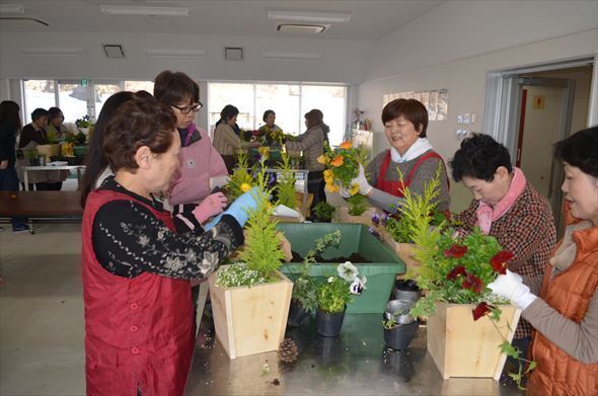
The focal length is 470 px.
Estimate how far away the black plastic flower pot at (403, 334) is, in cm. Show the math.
Opposite edges: (383, 329), (417, 329)
Physical size ≈ 9.6 cm
Apparent size = 417 - 383 = 34 px
Depth = focal length × physical size / apparent size = 470 × 9.6 / 34 = 132.7 cm
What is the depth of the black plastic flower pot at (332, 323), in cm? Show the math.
Opposite edges: (316, 317), (344, 317)
Physical size ≈ 8.4 cm
Apparent size = 344 - 316 = 28 px
Depth = focal length × physical size / apparent size = 470 × 8.4 / 28 = 141.0 cm
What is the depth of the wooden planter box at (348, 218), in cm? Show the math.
Opposite edges: (334, 212), (372, 217)
Physical size ≈ 18.8 cm
Apparent size = √((372 - 334)² + (217 - 212)²) = 38 px
Depth = focal length × physical size / apparent size = 470 × 18.8 / 38 = 232.5 cm
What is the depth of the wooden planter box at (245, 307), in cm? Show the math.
Opposite edges: (228, 266), (228, 357)
Physical size ≈ 24.3 cm
Apparent size = 357 - 266 = 91 px
Depth = focal length × physical size / apparent size = 470 × 24.3 / 91 = 125.5 cm
